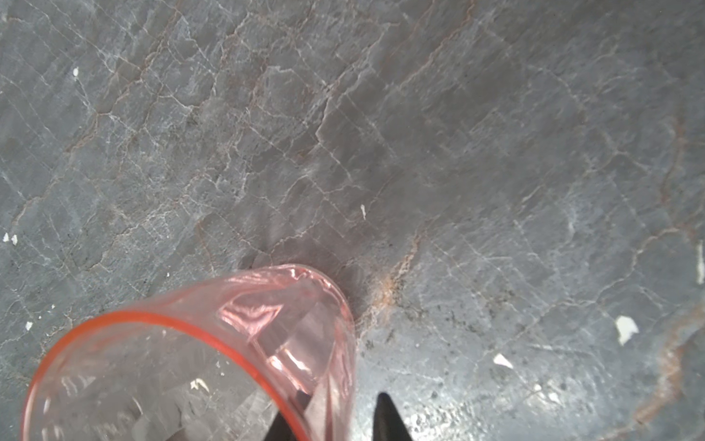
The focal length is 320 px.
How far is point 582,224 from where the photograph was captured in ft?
0.44

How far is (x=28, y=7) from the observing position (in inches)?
6.90

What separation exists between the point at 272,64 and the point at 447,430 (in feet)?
0.59

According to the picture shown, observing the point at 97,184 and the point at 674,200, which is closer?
the point at 674,200

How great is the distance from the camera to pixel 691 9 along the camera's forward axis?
12.0 centimetres

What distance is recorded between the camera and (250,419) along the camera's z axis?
17.2cm

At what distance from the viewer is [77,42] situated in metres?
0.17

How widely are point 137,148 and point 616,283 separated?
23.1cm

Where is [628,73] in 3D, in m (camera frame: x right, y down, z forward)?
(0.103, -0.051, 0.126)

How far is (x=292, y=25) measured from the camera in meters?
0.15

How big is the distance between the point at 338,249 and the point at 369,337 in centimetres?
4.2

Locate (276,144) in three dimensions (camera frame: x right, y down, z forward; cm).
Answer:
(-3.7, -3.4, 15.4)

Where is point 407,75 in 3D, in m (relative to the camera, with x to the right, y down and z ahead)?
(0.023, -0.058, 0.140)

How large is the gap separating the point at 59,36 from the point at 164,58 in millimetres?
70

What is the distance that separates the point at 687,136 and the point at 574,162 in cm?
3.6

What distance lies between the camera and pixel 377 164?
146mm

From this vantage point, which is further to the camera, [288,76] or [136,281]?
[136,281]

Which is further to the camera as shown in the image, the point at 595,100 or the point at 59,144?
the point at 59,144

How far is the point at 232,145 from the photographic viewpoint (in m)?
0.16

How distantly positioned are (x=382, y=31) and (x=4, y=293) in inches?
10.82

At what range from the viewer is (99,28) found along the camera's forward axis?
0.549 ft
